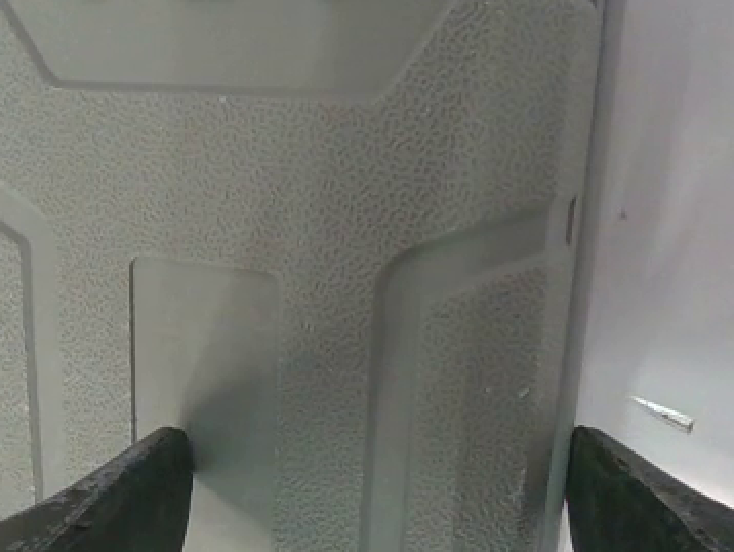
Question: Quick one: depth of the spot at (x=507, y=382)? I need it in inches.
Answer: 5 inches.

Question: What's the z-distance of the spot at (x=335, y=148) from the camera? I need it in inches.
Answer: 5 inches.

Question: What is the true 3D distance from the spot at (x=507, y=382) to the spot at (x=365, y=337)? I need it in inches.
Answer: 1 inch.

Question: If I'm looking through this camera, how far away is the spot at (x=302, y=413)? I need it in inches.
Answer: 5 inches.

Question: Tell me the distance between the camera and the spot at (x=142, y=40). I need it in inches.
Answer: 6 inches.

